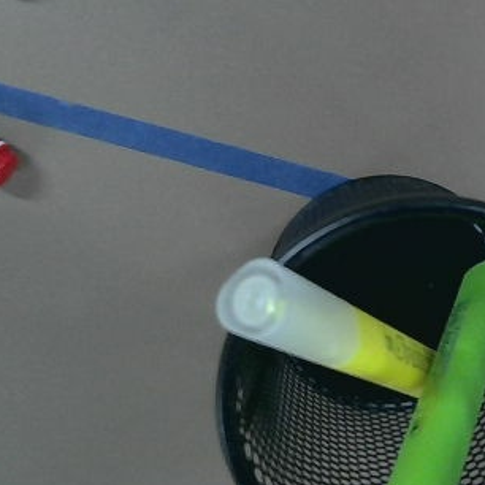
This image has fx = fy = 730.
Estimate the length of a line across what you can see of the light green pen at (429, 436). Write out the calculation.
True span ≈ 1.5 cm
Endpoints: (408, 429), (467, 451)
Span in pixels = √((467 − 408)² + (451 − 429)²) = 63 px
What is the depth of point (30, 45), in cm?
24.4
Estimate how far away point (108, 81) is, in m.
0.24
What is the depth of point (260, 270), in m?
0.14
